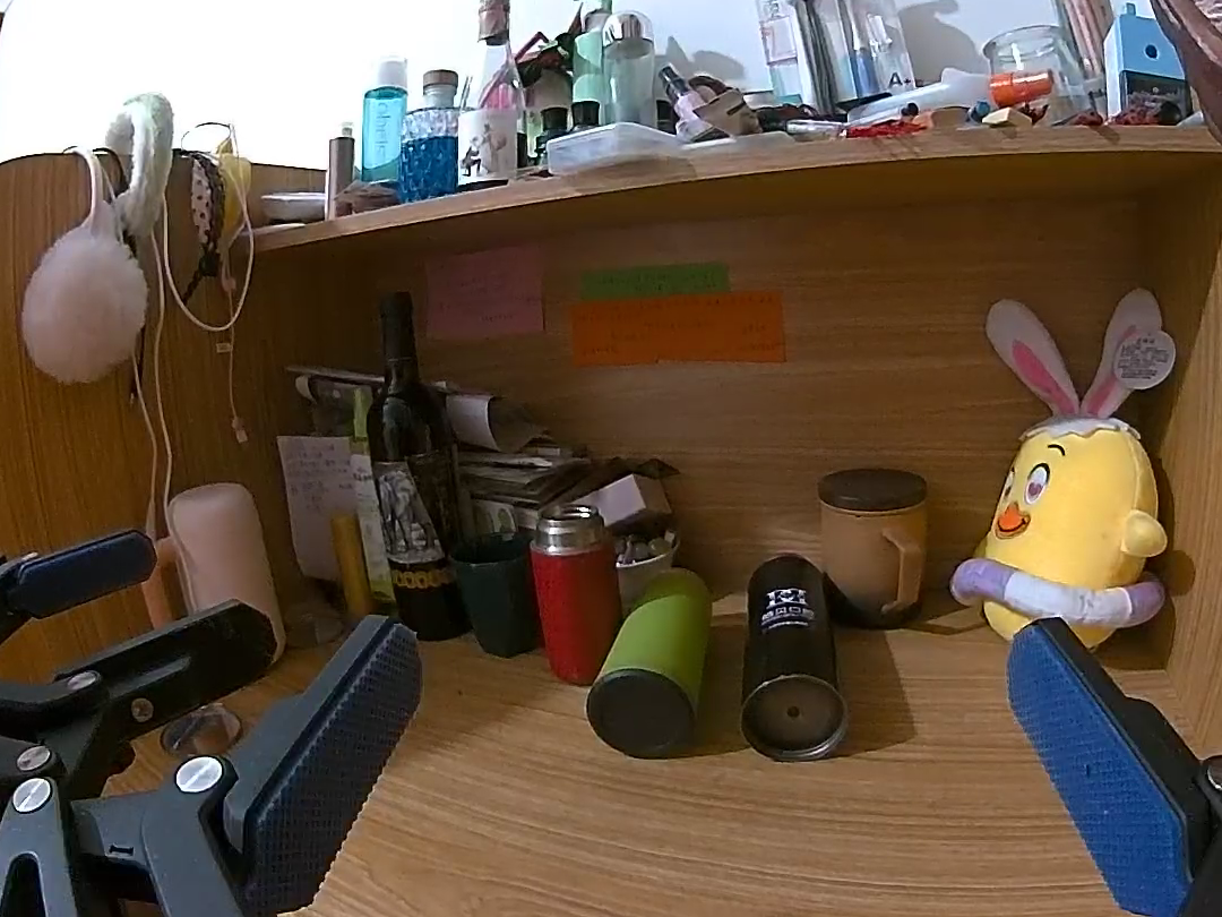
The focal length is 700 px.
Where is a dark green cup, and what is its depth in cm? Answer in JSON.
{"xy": [493, 590], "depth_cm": 50.8}
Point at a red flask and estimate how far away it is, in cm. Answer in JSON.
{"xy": [574, 590], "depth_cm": 47.0}
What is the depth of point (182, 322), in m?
0.469
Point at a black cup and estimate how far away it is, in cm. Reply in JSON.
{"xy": [791, 658], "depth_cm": 40.1}
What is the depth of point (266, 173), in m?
0.542
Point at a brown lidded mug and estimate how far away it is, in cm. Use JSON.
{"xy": [874, 545], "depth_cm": 52.4}
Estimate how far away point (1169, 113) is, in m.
0.301
